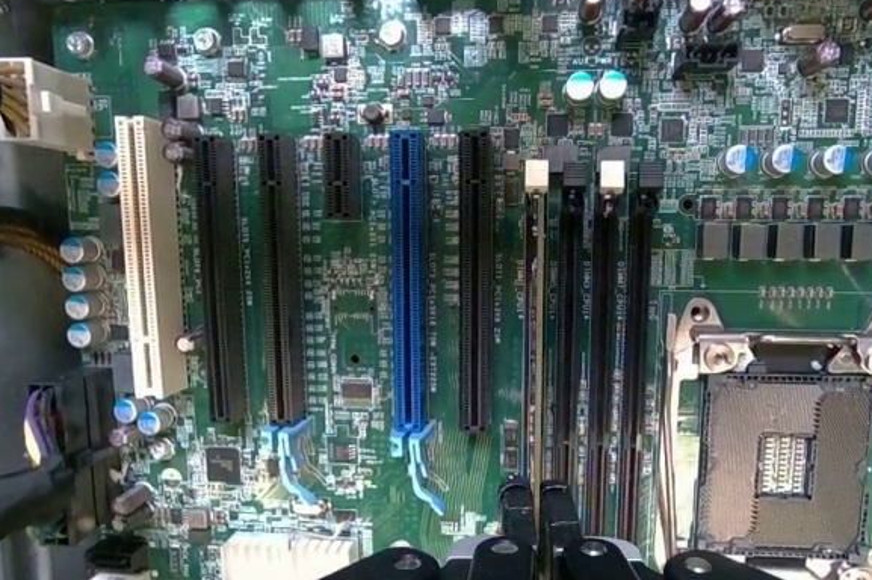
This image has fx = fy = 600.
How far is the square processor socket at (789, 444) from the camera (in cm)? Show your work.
Real size ≈ 5.7 cm
Opposite edges: (782, 555), (794, 377)
Apparent size = √((794 - 782)² + (555 - 377)²) = 178 px
Distance from the camera = focal length × real size / apparent size = 600 × 5.7 / 178 = 19.2 cm
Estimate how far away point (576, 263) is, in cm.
17.9
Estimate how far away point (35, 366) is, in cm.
18.8
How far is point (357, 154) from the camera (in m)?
0.181
